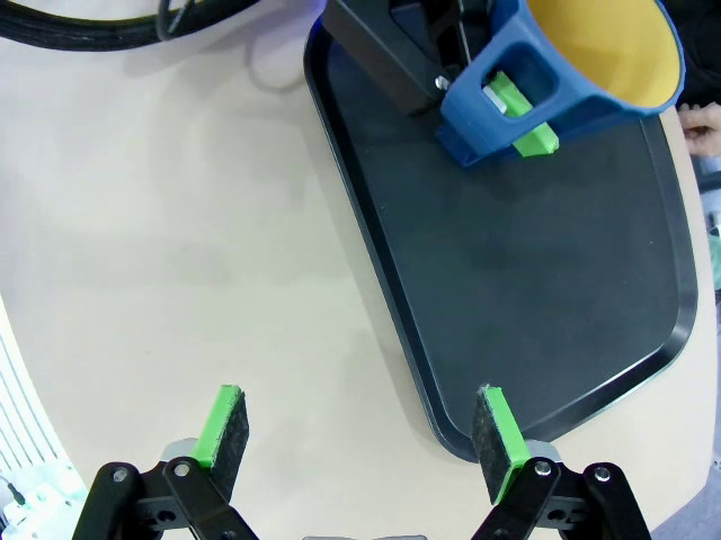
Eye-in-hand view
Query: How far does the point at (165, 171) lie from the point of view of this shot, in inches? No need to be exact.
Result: Approx. 9 in
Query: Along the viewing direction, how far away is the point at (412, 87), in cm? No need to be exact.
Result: Approx. 13 cm
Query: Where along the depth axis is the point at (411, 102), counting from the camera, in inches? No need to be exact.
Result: Approx. 5 in
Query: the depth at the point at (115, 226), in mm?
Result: Approx. 237 mm
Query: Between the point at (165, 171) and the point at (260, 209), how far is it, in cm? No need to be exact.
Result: Approx. 7 cm
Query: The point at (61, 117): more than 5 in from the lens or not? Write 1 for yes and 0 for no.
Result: 1
